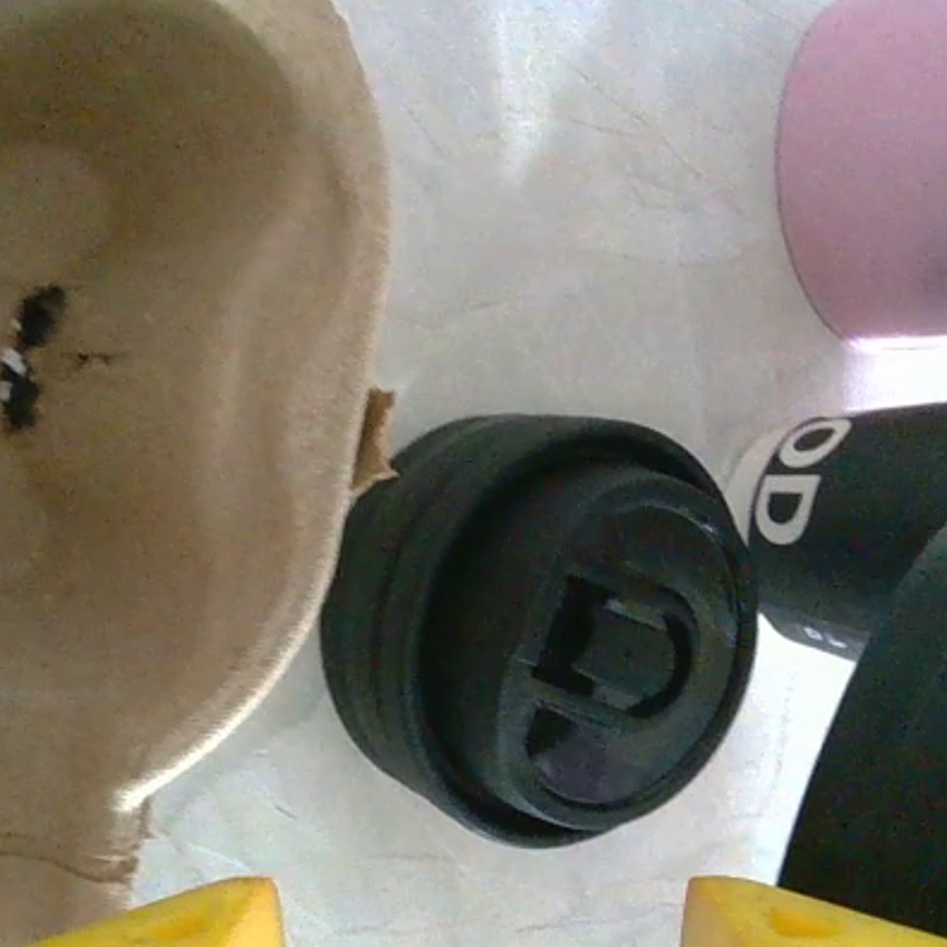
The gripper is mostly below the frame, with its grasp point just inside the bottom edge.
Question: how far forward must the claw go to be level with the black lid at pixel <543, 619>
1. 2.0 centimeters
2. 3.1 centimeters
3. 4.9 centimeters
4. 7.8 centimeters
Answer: 4

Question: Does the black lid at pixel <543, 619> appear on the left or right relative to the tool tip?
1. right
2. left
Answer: 1

